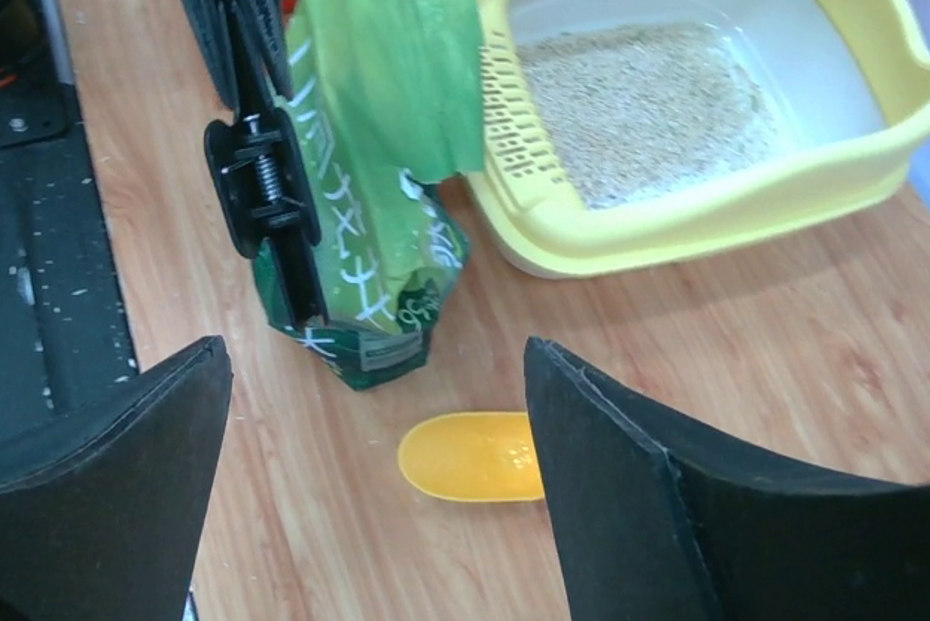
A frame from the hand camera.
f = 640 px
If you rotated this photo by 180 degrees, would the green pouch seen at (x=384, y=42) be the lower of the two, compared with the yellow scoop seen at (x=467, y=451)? yes
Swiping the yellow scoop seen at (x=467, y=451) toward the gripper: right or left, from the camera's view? left
